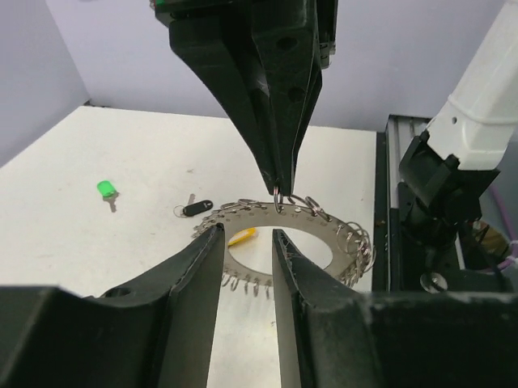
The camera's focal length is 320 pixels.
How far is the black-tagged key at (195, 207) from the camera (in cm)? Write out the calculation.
Actual size ≈ 4.8 cm
Endpoints: (183, 213), (211, 202)
Apparent size = √((211 - 183)² + (213 - 202)²) = 30 px
Depth = focal length × actual size / apparent size = 320 × 4.8 / 30 = 51.2 cm
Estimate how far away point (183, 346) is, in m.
0.073
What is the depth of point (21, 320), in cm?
3.2
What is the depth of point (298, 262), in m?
0.099
